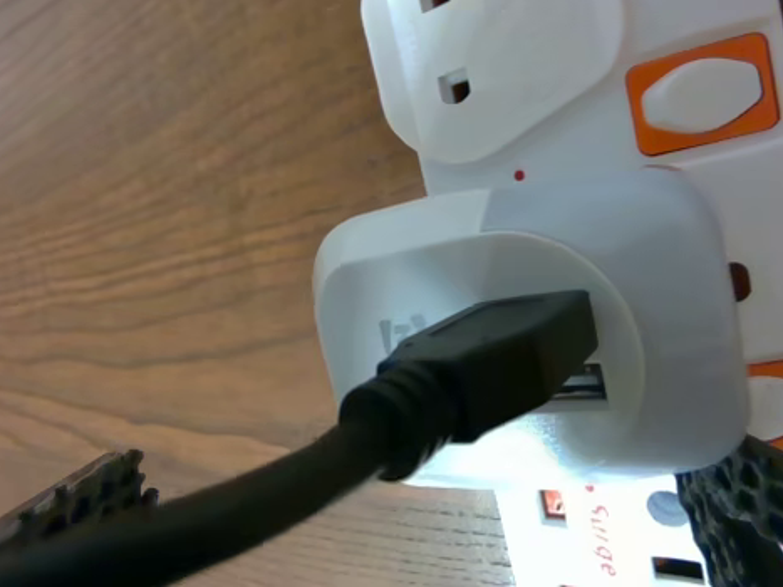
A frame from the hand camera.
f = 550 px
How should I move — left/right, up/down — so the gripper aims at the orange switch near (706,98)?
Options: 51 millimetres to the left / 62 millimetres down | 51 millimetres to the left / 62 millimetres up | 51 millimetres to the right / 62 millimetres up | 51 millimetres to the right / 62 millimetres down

51 millimetres to the right / 62 millimetres up

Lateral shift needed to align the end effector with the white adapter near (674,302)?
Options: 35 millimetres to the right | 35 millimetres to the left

35 millimetres to the right

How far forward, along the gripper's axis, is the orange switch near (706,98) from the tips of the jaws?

21 millimetres

